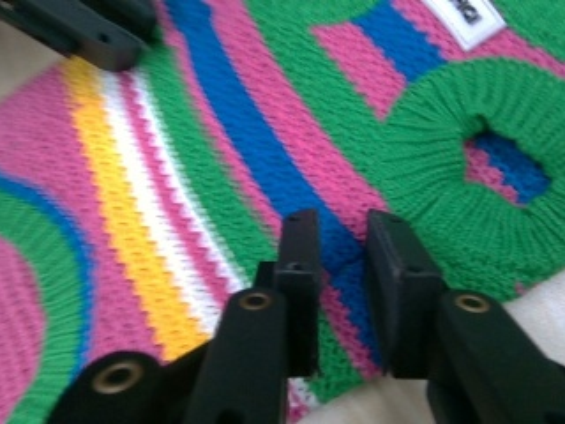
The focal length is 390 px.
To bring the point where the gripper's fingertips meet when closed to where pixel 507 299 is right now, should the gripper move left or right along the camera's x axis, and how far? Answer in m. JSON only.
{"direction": "right", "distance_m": 0.043}

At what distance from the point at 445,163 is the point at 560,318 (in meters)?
0.051

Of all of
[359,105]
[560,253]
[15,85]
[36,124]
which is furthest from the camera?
[15,85]

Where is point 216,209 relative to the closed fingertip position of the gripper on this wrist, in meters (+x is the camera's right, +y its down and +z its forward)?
(-0.036, -0.007, 0.014)

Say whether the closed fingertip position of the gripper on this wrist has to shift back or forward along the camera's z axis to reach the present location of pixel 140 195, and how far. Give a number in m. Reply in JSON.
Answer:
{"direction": "forward", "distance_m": 0.025}

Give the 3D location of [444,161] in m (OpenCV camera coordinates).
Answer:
(0.045, -0.014, 0.105)

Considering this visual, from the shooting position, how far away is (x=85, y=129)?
0.150m

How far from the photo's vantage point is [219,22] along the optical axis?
141 mm

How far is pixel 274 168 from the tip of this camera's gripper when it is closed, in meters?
0.029

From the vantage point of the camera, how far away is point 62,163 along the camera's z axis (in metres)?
0.150

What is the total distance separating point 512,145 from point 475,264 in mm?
38

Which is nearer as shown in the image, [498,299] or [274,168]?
[498,299]

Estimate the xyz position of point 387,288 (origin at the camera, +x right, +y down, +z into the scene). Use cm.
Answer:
(2.0, 1.5, 7.2)

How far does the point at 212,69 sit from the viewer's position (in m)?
0.137

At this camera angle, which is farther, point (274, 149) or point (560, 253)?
point (274, 149)

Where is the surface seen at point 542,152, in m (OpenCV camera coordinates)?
(0.071, -0.016, 0.100)

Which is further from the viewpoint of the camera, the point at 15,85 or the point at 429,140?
the point at 15,85

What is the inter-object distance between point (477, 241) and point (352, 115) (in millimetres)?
53

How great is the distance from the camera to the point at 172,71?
5.66 inches

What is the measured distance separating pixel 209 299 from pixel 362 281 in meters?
0.050

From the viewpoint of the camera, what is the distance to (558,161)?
0.323ft

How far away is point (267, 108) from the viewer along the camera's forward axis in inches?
5.07

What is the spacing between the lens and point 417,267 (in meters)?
0.067

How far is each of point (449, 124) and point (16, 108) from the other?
16.6cm

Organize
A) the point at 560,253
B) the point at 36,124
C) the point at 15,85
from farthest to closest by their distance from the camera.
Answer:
the point at 15,85 > the point at 36,124 > the point at 560,253

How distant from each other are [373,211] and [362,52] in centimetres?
5.6

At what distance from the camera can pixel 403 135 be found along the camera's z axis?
11.3cm
